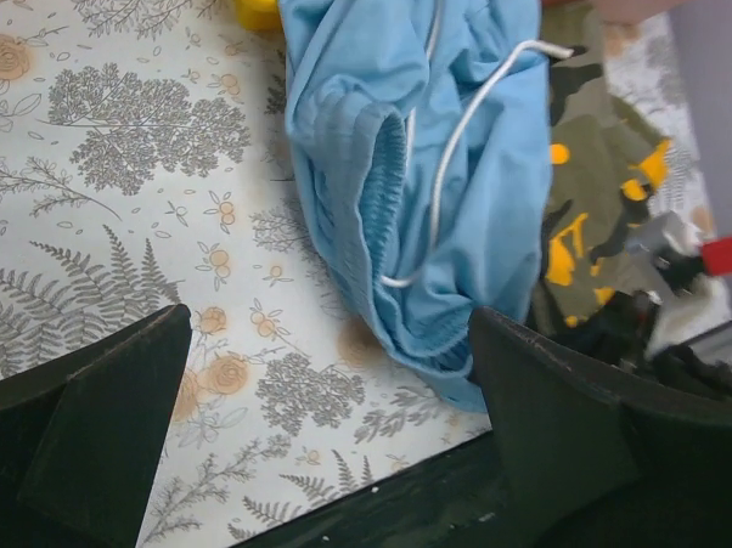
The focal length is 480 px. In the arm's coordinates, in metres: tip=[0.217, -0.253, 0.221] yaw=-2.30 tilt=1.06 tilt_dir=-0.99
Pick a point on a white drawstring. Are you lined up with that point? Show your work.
White drawstring: at (555, 50)
Going straight down, the gripper lands at: (210, 320)
Error right in the picture ≈ 0.263 m
Error up in the picture ≈ 0.228 m
Picture right, in the arm's axes = (cos(yaw), sin(yaw)) = (cos(-2.30), sin(-2.30)) = (-0.666, -0.746)
Picture up, in the arm's axes = (-sin(yaw), cos(yaw)) = (0.746, -0.666)
Move = error right × picture right + error up × picture up = 0.263 × (-0.666, -0.746) + 0.228 × (0.746, -0.666) = (-0.005, -0.348) m
Target = tip + move = (0.217, -0.253) + (-0.005, -0.348) = (0.212, -0.601) m
Length of the move = √((-0.005)² + (-0.348)²) = 0.348 m
Lined up (within 0.02 m)? 0.348 ≥ 0.02, so no
